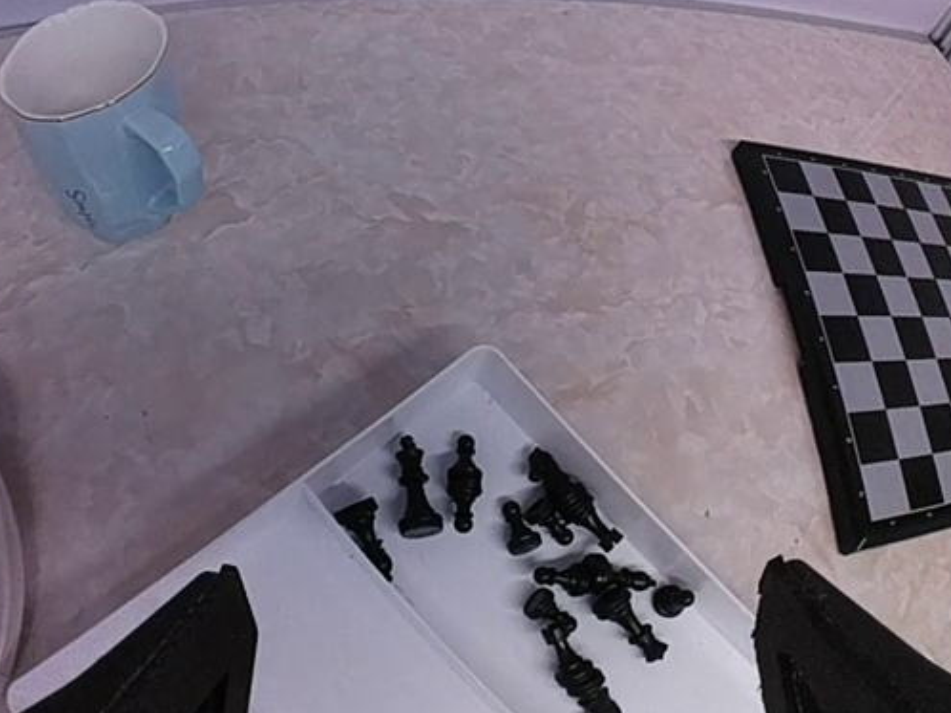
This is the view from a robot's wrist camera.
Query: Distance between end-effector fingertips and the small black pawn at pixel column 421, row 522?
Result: 19.2 centimeters
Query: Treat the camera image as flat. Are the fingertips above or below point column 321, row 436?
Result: below
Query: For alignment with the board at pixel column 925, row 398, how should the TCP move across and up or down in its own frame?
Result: right: 27.1 centimeters and down: 13.9 centimeters
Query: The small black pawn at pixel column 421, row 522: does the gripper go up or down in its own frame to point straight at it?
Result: down
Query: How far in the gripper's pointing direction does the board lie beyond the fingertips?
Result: 22.5 centimeters
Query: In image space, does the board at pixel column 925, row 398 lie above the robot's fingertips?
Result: yes
